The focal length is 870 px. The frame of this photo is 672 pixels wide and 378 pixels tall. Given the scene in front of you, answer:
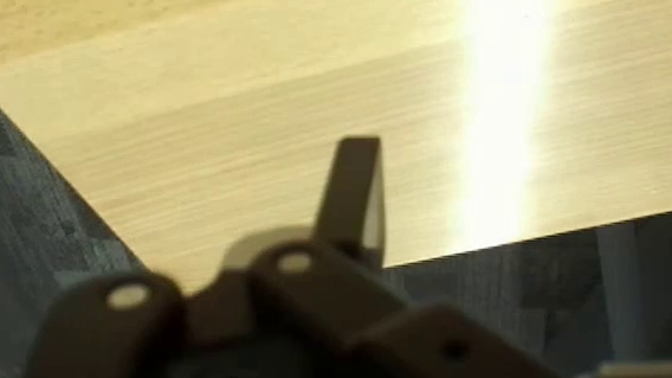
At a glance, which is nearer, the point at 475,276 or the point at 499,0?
the point at 499,0

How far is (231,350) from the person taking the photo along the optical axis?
0.377 ft

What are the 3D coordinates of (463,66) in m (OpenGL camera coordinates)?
(0.050, 0.048, -0.337)

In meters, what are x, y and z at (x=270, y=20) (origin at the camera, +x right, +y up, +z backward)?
(-0.024, 0.064, -0.334)

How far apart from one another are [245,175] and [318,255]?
286 millimetres

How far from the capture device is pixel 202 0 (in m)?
0.33

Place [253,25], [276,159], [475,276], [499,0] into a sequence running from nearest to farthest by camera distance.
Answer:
[499,0] → [253,25] → [276,159] → [475,276]

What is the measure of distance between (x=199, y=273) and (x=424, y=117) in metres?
0.16

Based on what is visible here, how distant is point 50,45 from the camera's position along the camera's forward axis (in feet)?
1.17

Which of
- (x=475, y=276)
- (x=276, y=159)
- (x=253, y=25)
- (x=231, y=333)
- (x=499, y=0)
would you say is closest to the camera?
(x=231, y=333)

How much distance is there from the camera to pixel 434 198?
1.294 feet

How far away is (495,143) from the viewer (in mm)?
365

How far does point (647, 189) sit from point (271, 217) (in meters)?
0.17

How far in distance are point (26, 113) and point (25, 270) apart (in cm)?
169.7

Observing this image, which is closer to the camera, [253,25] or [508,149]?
[253,25]

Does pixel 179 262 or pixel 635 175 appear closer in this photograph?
pixel 635 175

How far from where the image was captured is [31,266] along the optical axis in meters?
1.97

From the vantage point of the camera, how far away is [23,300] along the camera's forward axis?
2077mm

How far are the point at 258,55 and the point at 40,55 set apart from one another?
0.09 meters

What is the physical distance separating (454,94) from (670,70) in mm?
87

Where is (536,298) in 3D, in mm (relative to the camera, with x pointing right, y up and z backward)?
(429, -235, -1834)

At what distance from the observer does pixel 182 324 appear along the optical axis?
108mm

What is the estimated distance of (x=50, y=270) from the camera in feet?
6.50
